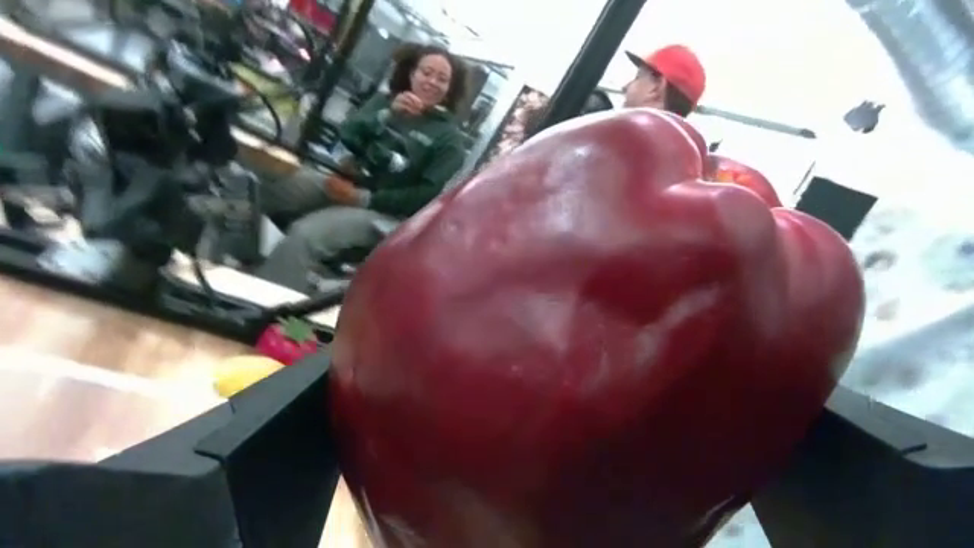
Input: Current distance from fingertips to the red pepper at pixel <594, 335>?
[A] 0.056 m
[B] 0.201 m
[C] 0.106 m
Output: A
